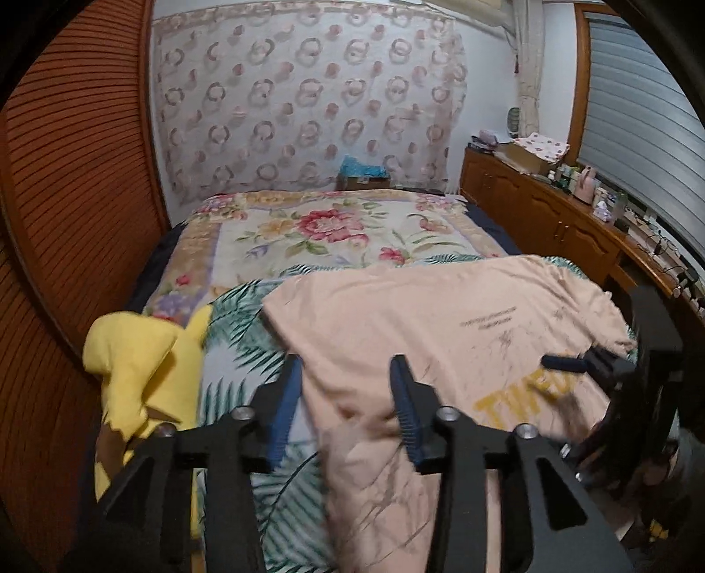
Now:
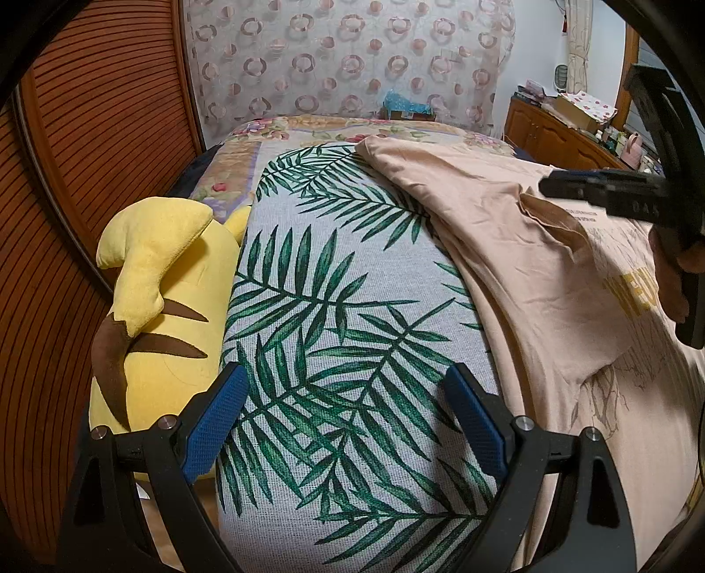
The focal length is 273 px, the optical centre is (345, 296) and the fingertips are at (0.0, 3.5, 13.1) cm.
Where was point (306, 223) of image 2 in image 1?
[241, 378]
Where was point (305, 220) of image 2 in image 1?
[240, 374]
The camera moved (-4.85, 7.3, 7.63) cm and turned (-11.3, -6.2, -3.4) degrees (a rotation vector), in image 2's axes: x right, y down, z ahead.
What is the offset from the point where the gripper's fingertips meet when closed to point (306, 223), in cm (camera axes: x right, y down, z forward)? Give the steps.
Same point in image 1: (241, 378)
Lens distortion: too large to triangulate
Depth by eye ≈ 18.0 cm
Right of the camera ≈ -2.7 cm
Down from the camera ≈ -5.0 cm
Offset = (right, down, depth) - fingertips = (-2.7, -5.0, 18.0) - (0.0, 3.5, 13.1) = (-2.7, -8.5, 4.9) cm
Is that point where the fingertips would close? no
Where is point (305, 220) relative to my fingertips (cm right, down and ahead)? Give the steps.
Same point in image 1: (240, 374)
Lens distortion: too large to triangulate
Depth by eye ≈ 18.2 cm
Right of the camera ≈ -2.8 cm
Down from the camera ≈ -5.3 cm
Offset = (right, down, depth) - fingertips = (-2.8, -5.3, 18.2) - (0.0, 3.5, 13.1) = (-2.8, -8.8, 5.1) cm
Is that point where the fingertips would close? no
